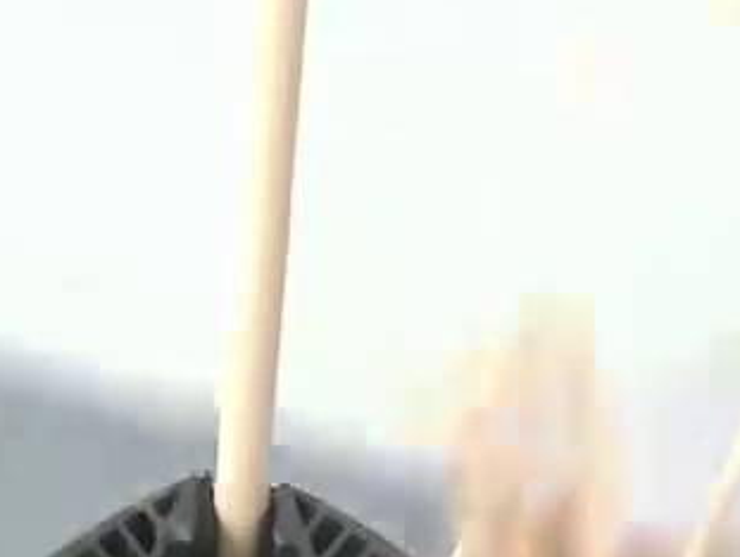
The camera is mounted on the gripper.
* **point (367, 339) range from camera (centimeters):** 50.8
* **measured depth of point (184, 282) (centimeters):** 54.4
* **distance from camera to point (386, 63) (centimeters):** 43.1
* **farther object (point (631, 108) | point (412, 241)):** point (412, 241)
